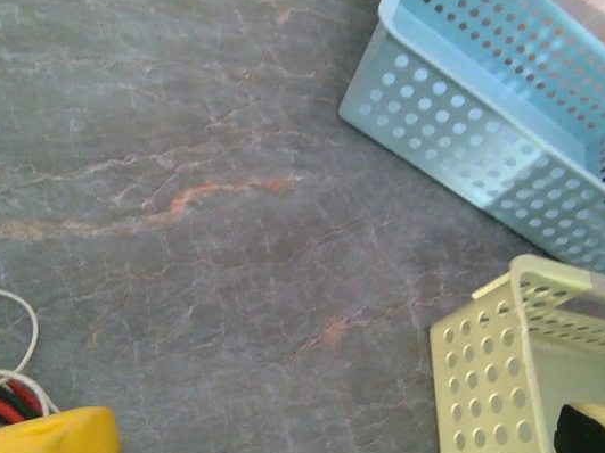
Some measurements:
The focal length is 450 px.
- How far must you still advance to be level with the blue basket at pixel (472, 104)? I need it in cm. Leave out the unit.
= 23.5
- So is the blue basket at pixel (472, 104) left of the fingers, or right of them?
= right
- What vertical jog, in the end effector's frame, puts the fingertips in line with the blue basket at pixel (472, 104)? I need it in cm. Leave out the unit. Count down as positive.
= -3.8
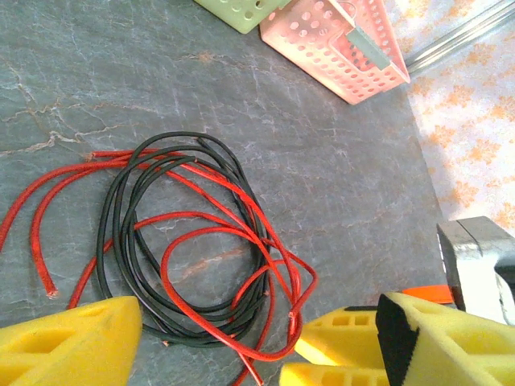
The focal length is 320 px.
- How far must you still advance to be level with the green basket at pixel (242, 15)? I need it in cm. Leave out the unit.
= 27.6
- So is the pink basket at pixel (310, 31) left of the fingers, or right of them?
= right
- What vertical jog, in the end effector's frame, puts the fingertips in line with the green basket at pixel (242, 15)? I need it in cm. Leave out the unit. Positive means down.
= -9.4
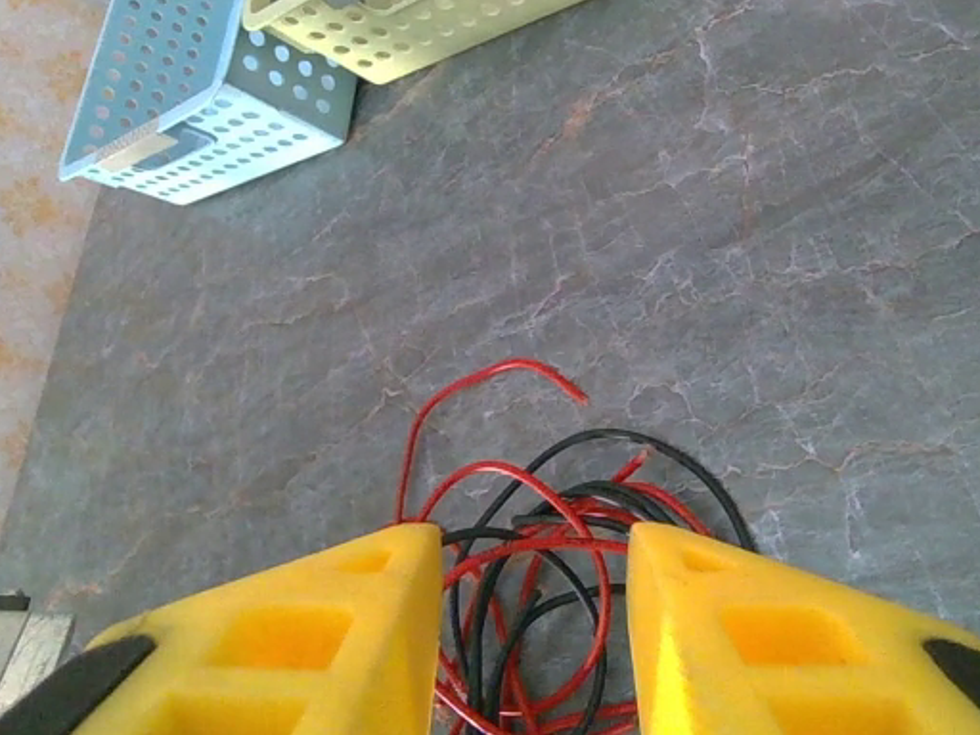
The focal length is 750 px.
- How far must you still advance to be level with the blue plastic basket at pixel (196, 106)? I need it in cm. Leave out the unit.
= 30.3
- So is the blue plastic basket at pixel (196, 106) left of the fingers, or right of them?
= left
